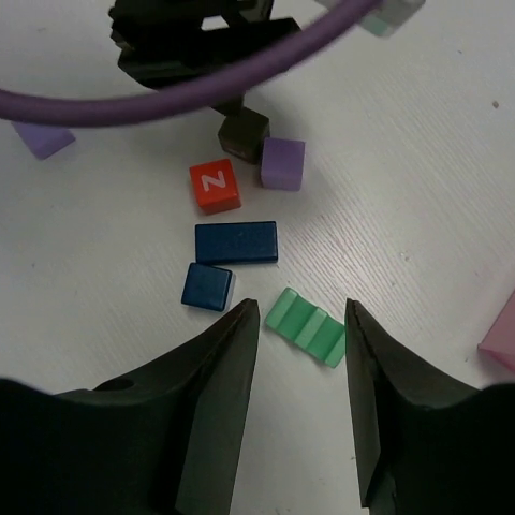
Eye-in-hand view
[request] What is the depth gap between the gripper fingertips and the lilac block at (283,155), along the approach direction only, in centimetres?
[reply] roughly 17 cm
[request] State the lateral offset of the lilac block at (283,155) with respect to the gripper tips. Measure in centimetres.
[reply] left by 2 cm
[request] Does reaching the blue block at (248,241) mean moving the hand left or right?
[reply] left
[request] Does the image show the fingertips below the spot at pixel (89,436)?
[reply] no
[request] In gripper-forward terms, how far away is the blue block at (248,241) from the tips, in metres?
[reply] roughly 0.13 m
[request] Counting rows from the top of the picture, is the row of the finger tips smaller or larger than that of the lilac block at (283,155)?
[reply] larger
